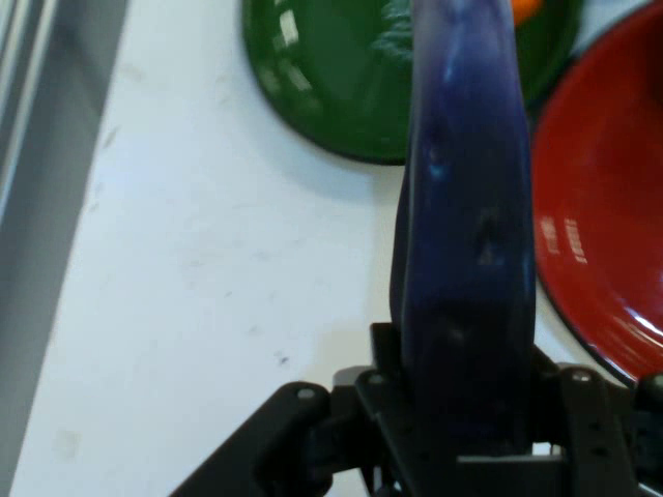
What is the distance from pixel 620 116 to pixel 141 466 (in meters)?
0.390

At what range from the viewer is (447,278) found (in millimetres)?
138

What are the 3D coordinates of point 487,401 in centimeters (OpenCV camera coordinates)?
(3.5, 3.5, 14.4)

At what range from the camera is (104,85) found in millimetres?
501

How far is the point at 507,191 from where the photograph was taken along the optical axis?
0.135 m

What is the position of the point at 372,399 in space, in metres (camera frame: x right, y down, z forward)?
(0.008, 0.030, 0.125)

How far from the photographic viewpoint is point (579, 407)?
11.9 cm

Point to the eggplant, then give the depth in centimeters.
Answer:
(471,217), 13.5 centimeters

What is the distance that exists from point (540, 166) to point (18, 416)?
1.354ft

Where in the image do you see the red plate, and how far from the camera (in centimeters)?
(606, 229), 37.5 centimeters

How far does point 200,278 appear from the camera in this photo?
17.77 inches

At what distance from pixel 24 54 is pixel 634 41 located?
447 mm

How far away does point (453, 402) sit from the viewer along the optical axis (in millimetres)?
145

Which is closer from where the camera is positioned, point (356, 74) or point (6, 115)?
point (356, 74)

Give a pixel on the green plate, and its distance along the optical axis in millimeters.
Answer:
[332,84], 438 millimeters

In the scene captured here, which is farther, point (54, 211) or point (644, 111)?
point (54, 211)

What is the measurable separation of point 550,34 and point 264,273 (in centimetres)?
24.1

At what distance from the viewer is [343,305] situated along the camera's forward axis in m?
0.419

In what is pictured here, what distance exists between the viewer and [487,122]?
134mm
